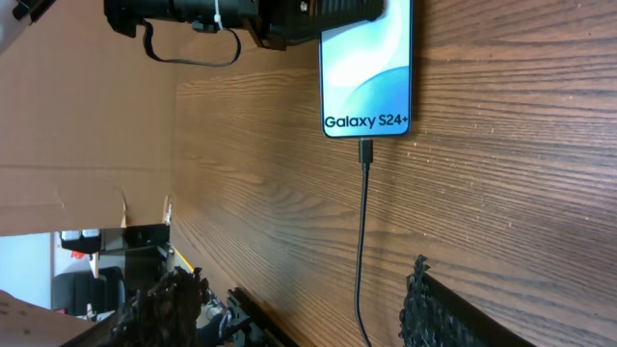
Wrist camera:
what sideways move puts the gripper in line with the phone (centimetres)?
right by 4.6 centimeters
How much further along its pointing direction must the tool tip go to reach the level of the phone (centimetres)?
around 20.0 centimeters
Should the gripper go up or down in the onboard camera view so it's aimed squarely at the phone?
up
